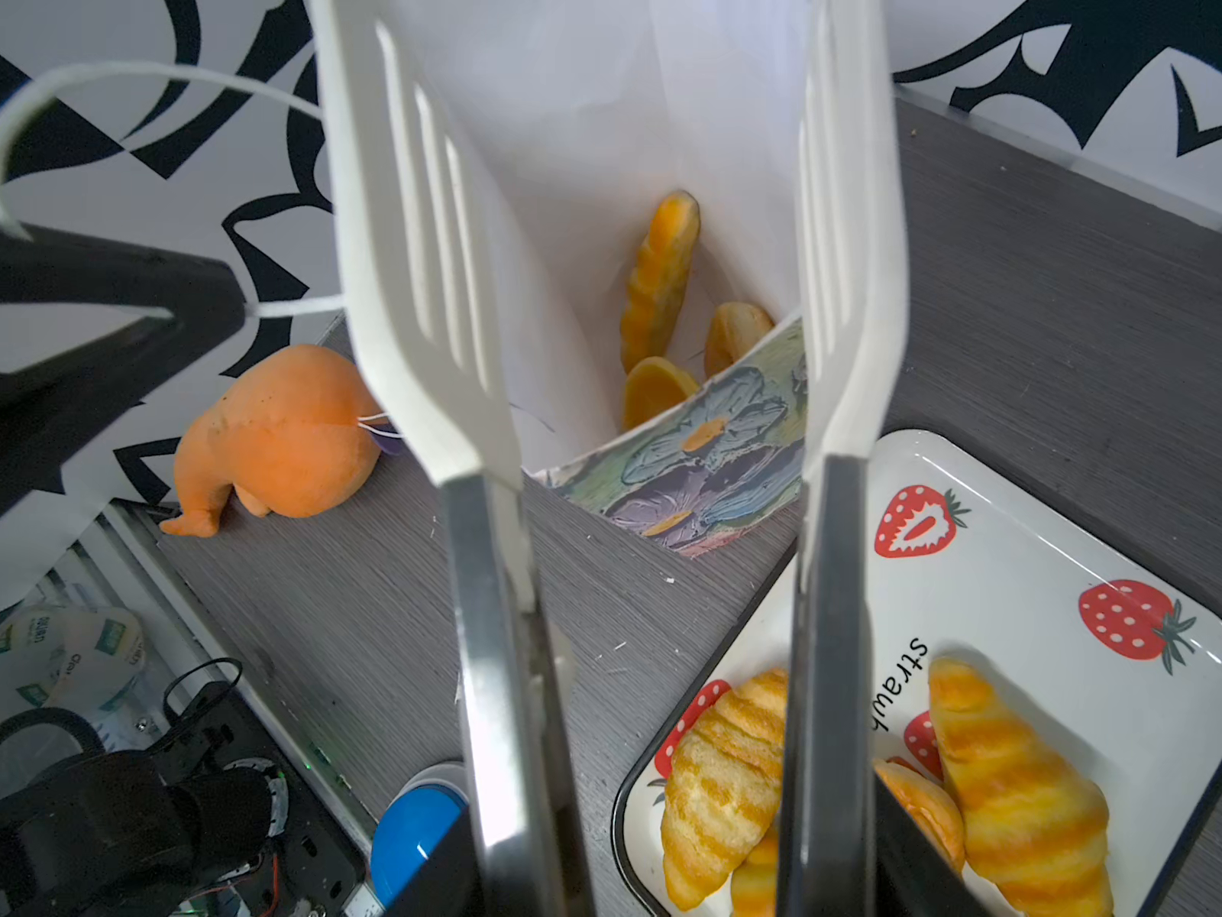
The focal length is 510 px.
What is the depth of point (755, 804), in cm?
29.9
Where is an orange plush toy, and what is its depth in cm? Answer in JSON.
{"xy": [282, 444], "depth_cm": 37.1}
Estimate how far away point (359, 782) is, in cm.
38.6
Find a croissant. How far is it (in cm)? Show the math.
Location: (1035, 813)
Opposite edges: (960, 806), (1076, 772)
Apparent size = √((1076 − 960)² + (806 − 772)²) = 121 px
Actual size ≈ 6.4 cm
Depth = focal length × actual size ÷ apparent size = 510 × 6.4 ÷ 121 = 27.0 cm
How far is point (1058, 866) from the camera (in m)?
0.269
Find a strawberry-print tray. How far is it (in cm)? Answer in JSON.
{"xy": [1116, 663], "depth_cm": 32.6}
